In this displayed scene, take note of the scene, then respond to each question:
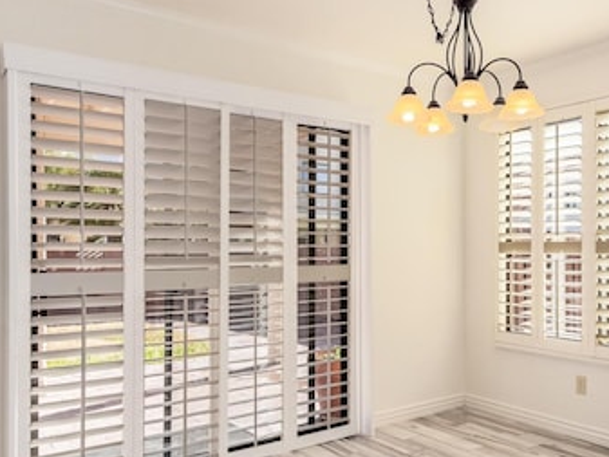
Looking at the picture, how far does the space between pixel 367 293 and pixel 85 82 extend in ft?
6.72

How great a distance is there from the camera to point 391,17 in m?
3.45

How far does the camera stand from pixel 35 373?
10.1ft

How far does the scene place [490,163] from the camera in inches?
176

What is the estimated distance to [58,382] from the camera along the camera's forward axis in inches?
123

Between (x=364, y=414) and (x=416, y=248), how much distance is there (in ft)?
4.00

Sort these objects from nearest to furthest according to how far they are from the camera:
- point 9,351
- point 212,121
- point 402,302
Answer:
1. point 9,351
2. point 212,121
3. point 402,302

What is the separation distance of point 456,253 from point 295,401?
1709mm

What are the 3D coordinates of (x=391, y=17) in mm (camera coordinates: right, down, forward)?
(487, -1172, 3449)

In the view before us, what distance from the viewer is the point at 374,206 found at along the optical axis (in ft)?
13.9

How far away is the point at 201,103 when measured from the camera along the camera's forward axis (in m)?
3.54

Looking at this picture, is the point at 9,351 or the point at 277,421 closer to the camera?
the point at 9,351

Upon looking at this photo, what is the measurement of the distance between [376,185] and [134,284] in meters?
1.75

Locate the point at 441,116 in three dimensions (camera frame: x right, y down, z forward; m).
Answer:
(0.55, -0.45, 2.45)

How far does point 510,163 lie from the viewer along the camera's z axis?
4289 mm

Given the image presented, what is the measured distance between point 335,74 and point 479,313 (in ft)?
6.67

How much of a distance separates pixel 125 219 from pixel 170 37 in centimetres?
105

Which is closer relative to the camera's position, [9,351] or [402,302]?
[9,351]

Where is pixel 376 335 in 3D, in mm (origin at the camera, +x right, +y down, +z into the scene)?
(503, 733, 4251)

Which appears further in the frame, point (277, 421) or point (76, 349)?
point (277, 421)

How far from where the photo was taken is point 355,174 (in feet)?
13.4

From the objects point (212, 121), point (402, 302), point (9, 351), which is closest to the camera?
point (9, 351)

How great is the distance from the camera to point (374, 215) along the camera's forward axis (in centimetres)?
424
